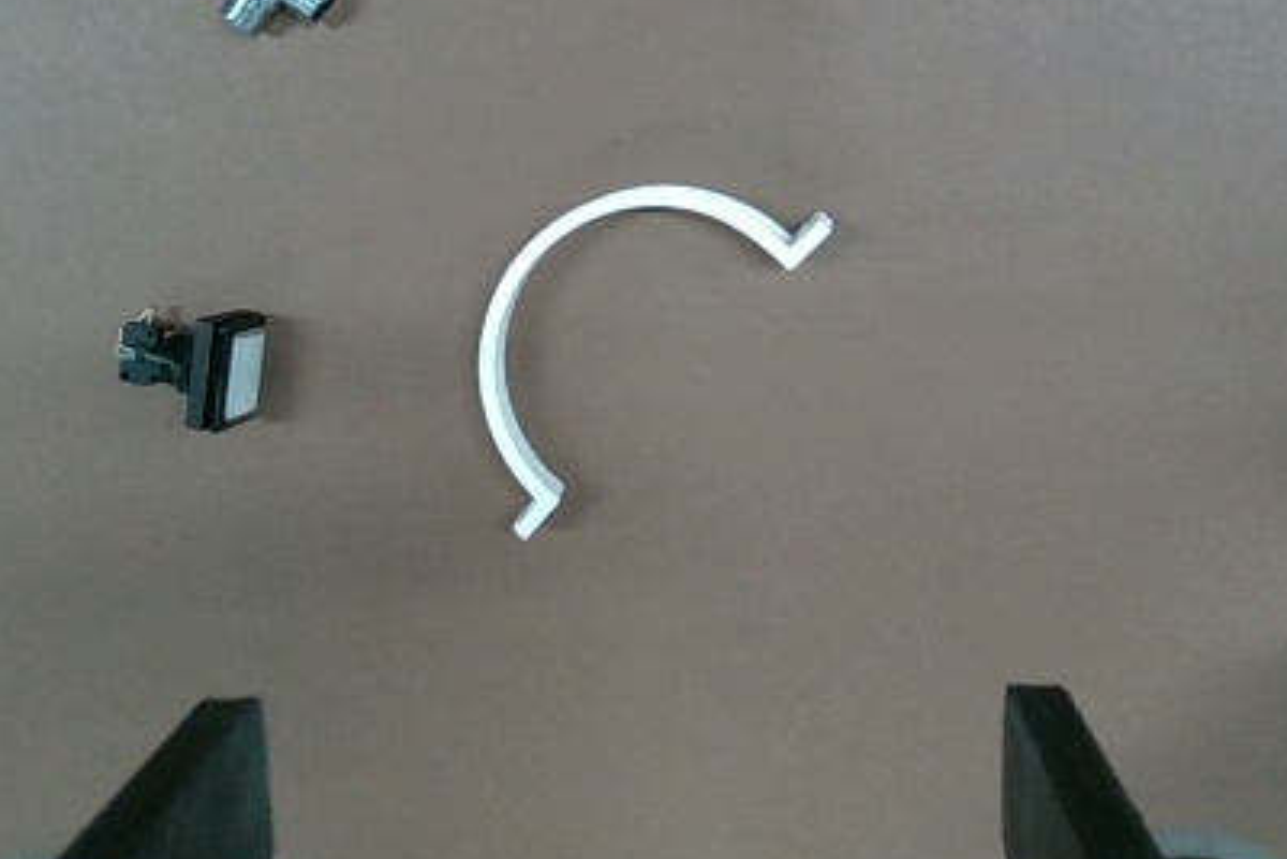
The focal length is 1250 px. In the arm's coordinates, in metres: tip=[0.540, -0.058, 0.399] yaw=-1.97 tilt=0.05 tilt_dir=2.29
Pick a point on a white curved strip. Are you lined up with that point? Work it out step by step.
White curved strip: at (664, 197)
Going straight down, the gripper lands at: (718, 266)
Error right in the picture ≈ -0.023 m
Error up in the picture ≈ 0.032 m
Picture right, in the arm's axes = (cos(yaw), sin(yaw)) = (cos(-1.97), sin(-1.97)) = (-0.389, -0.921)
Picture up, in the arm's axes = (-sin(yaw), cos(yaw)) = (0.921, -0.389)
Move = error right × picture right + error up × picture up = -0.023 × (-0.389, -0.921) + 0.032 × (0.921, -0.389) = (0.038, 0.009) m
Goal = tip + move = (0.540, -0.058) + (0.038, 0.009) = (0.578, -0.049) m
Distance to move = √(0.038² + 0.009²) = 0.039 m
Lined up (within 0.02 m)? 0.039 ≥ 0.02, so no
